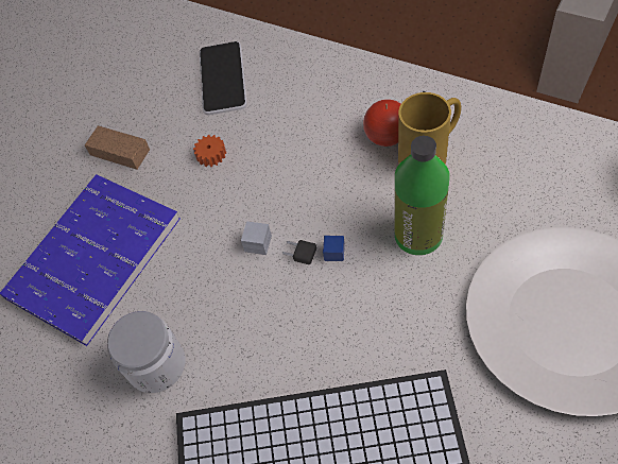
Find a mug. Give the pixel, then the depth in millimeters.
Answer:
(426,118), 1108 millimeters

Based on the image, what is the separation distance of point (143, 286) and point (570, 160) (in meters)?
0.661

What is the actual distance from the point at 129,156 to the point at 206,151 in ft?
0.413

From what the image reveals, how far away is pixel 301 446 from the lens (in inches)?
36.06

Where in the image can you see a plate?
[576,321]

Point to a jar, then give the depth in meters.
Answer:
[146, 351], 0.916 meters

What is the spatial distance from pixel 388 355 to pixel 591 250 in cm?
31.4

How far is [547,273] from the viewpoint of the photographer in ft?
3.341

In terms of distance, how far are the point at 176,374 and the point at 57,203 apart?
1.264 feet

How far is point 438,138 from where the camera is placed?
1046mm

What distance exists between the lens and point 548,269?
1.021m

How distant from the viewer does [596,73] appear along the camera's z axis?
2.249 m

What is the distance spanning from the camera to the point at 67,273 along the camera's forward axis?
3.532ft

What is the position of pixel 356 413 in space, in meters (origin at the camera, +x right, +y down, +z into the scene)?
(0.060, 0.230, 0.928)

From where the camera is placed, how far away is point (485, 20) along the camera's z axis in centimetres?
241.0

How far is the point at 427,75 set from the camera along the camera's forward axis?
48.42 inches

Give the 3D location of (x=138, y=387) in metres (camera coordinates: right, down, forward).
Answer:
(-0.229, 0.208, 0.966)
